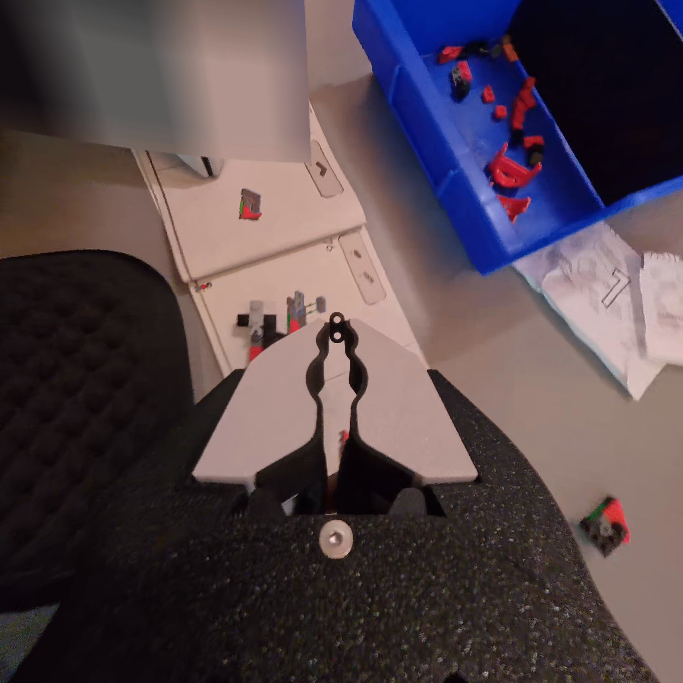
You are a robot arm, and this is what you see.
The camera sees the spot at pixel (x=510, y=646) at a depth of four centimetres.
Ranking the spot at pixel (x=406, y=36) and the spot at pixel (x=425, y=372) by depth, the farther comes out as the spot at pixel (x=406, y=36).
A straight line from the spot at pixel (x=424, y=223) to the spot at pixel (x=425, y=372) would be sixteen centimetres long.
The picture puts the spot at pixel (x=165, y=448) at a depth of seven centimetres.
